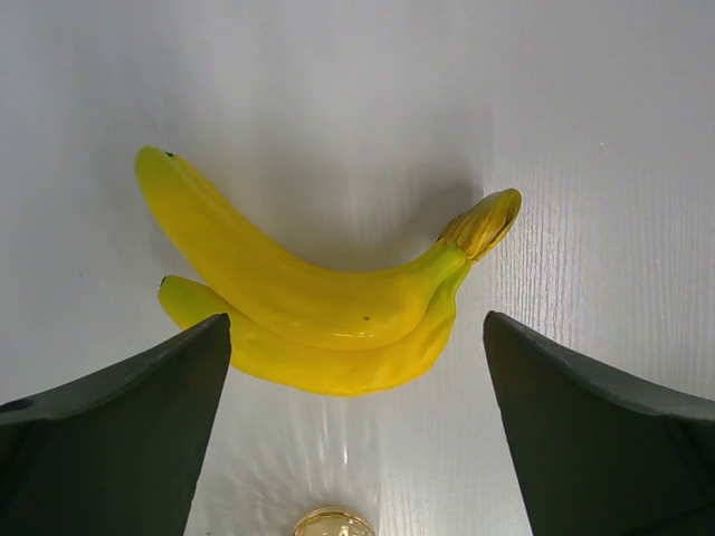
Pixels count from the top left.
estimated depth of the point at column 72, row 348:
0.27m
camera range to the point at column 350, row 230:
0.26m
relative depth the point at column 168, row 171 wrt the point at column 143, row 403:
0.11m
